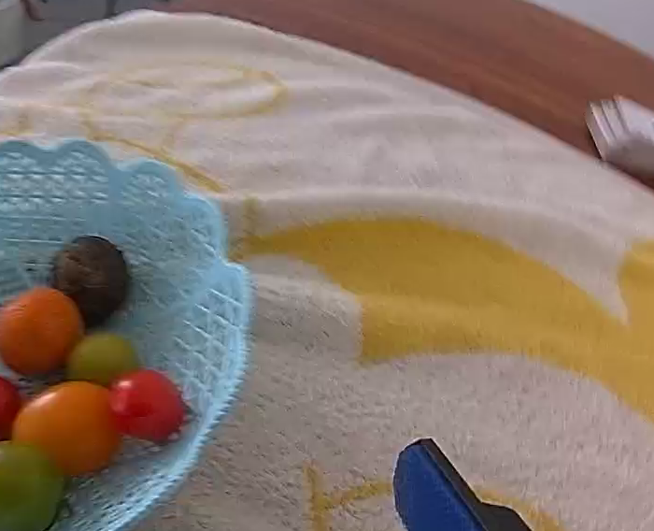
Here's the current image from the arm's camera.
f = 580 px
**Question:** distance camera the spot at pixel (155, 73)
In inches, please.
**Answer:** 16.4 inches

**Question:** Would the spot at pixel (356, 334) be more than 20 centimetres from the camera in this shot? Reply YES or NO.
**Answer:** YES

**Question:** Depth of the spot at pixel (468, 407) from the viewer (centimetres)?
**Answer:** 24.7 centimetres

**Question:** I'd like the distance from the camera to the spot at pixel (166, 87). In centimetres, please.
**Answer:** 40.0 centimetres

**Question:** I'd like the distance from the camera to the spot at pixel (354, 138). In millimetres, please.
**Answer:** 376 millimetres

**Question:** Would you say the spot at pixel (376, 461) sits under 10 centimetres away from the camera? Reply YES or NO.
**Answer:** NO

